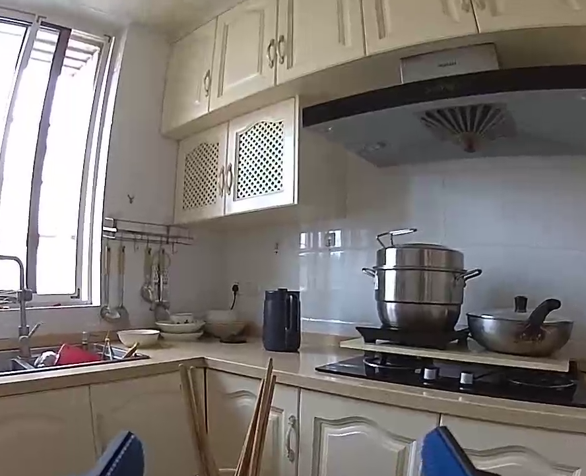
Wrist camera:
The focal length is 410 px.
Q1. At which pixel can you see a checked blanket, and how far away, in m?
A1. checked blanket not visible

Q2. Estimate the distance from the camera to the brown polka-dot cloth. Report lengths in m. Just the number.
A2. no brown polka-dot cloth in view

Q3. Work out how much farther point <208, 244> lies from the camera than point <565, 316> does. Report lengths in m. Just the number.
A3. 1.00

Q4. Point to any wooden chopsticks.
A4. <256, 434>

